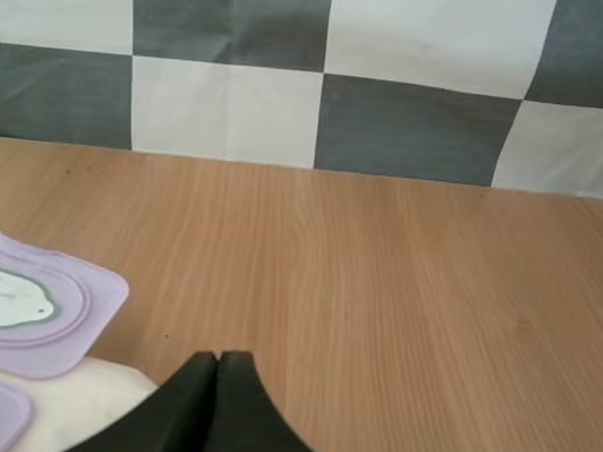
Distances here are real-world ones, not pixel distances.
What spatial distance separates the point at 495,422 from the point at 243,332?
135 millimetres

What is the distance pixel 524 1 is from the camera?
372 mm

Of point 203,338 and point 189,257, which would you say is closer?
point 203,338

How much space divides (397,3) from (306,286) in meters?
0.223

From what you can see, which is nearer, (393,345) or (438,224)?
(393,345)

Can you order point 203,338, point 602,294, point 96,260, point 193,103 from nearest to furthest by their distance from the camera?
point 203,338
point 96,260
point 602,294
point 193,103

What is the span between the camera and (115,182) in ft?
1.276

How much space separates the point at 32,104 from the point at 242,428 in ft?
1.386

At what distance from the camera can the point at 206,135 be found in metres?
0.431

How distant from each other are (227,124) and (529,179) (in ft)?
0.863

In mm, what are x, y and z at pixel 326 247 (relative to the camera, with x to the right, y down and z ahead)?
(17, 15, 352)

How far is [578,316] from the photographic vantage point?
323 mm

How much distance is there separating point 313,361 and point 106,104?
0.933 ft

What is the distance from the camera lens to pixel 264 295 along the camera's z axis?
1.003 ft

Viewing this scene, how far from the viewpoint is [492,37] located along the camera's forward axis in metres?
0.386

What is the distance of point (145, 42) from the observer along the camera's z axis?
0.404 meters

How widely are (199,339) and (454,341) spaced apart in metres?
0.143

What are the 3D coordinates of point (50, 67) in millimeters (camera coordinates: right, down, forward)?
(-204, -129, 406)

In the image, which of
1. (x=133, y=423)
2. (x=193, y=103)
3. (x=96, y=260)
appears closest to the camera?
(x=133, y=423)

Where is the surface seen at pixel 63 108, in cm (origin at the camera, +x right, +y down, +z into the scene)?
(-19.8, -9.8, 41.8)

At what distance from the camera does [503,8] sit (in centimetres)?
37.6

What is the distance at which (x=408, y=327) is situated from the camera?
29.8cm

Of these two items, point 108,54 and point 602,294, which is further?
point 108,54
